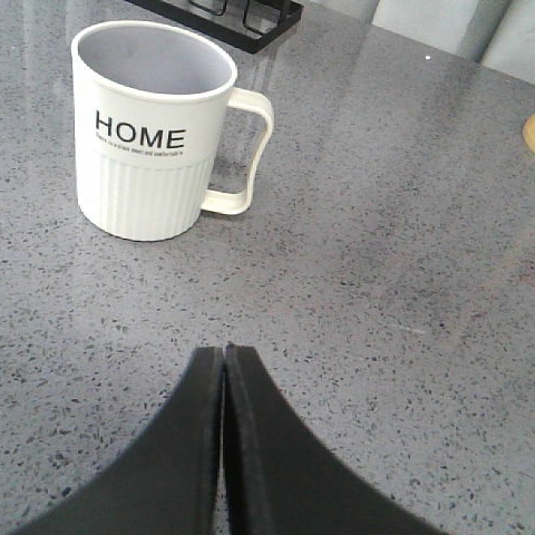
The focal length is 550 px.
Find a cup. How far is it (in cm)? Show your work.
Pixel: (153, 84)
Opposite edges: (170, 27), (178, 233)
Apparent size = √((178 - 170)² + (233 - 27)²) = 206 px
Actual size ≈ 11.5 cm
Depth = focal length × actual size / apparent size = 550 × 11.5 / 206 = 30.7 cm
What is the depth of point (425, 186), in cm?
42.1
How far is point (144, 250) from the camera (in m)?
0.313
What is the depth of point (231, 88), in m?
0.276
